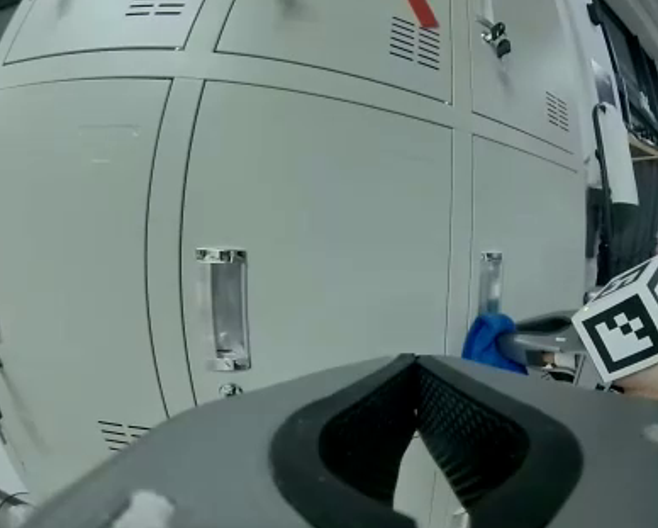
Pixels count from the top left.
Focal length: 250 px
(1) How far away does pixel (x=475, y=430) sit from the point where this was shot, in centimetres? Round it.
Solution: 7 centimetres
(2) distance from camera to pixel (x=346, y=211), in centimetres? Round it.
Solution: 23 centimetres
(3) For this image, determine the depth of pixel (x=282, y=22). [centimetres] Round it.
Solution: 20 centimetres
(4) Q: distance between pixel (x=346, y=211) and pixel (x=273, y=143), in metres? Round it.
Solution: 0.09 metres
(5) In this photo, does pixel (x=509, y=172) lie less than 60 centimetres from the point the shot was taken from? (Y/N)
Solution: Y
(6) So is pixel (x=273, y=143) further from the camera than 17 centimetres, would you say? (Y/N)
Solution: Y
